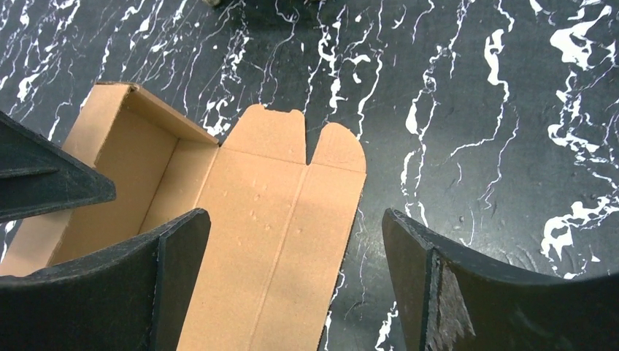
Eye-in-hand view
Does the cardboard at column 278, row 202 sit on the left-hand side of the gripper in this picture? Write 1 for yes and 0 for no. 1
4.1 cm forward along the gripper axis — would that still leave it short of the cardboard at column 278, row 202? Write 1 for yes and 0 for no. 1
